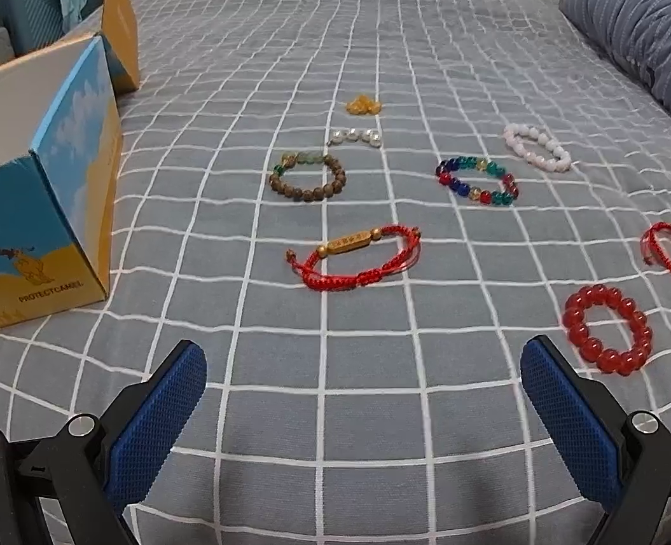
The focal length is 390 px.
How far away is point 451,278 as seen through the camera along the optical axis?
0.240 metres

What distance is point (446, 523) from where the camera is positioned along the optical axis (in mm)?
145

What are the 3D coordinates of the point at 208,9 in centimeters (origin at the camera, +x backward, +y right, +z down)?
(-80.1, -34.0, -66.1)

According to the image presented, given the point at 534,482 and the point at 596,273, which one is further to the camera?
the point at 596,273

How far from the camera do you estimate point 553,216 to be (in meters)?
0.282

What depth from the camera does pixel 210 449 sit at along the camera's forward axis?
0.560 ft

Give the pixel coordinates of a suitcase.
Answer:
(32, 4)

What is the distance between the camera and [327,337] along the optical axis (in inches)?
8.38

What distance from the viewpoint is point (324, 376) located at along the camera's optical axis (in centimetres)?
19.6

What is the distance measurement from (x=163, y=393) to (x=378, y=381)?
12.5cm

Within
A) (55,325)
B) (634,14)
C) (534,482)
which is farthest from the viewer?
(634,14)

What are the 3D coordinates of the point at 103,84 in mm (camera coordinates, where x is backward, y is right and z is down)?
(-291, -224, -170)

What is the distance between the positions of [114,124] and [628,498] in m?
0.435

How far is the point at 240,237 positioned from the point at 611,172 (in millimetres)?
371

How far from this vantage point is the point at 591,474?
0.063m

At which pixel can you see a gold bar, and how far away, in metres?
(349,243), 0.257 metres

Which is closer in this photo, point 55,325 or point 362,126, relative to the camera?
point 55,325

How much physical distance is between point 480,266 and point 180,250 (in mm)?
205

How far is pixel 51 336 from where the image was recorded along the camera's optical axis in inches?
8.10

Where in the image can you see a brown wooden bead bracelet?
(306, 176)
